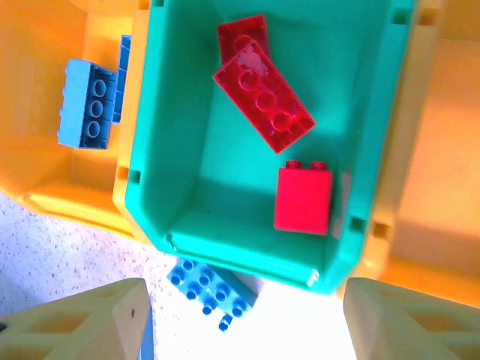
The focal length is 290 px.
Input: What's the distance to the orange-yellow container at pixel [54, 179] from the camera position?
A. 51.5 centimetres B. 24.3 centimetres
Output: B
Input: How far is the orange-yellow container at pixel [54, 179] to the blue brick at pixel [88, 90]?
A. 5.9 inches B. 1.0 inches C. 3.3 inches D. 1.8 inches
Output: C
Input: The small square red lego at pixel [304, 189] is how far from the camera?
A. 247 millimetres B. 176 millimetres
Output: B
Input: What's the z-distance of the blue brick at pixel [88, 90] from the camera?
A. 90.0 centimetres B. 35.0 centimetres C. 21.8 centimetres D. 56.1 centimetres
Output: C
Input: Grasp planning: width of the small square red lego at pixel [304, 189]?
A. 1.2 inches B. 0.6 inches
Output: A
